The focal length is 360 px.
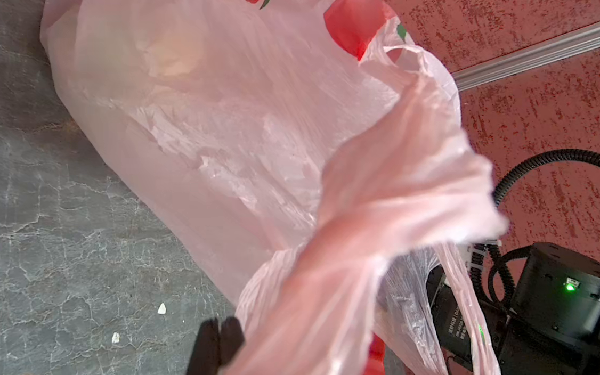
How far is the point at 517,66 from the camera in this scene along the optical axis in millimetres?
871

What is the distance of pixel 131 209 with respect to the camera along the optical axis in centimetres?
30.2

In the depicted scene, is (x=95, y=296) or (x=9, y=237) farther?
(x=95, y=296)

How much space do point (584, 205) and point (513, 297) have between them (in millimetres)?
525

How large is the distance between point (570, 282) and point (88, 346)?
381 mm

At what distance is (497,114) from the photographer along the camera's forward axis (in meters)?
0.887

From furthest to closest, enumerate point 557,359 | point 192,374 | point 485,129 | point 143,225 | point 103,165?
point 485,129 > point 557,359 > point 143,225 > point 103,165 > point 192,374

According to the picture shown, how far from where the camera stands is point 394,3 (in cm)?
68.3

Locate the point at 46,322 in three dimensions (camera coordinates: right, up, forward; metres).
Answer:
(-0.175, -0.088, 0.231)

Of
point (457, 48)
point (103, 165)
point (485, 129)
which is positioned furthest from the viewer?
point (485, 129)

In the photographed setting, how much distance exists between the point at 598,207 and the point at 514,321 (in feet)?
1.730

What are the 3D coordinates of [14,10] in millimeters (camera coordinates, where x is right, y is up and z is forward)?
(-224, 129, 229)

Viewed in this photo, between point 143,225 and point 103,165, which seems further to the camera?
point 143,225

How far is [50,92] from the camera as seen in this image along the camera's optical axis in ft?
0.817

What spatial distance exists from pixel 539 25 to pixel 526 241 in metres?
0.391

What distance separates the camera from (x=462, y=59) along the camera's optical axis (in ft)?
2.862

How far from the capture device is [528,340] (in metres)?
0.378

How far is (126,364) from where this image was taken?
0.281m

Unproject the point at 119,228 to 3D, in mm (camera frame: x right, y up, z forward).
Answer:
(-155, -33, 290)

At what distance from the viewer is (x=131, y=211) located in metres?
0.303

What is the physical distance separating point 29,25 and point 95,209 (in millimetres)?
151

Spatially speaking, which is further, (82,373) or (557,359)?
(557,359)

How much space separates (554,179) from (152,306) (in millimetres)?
794
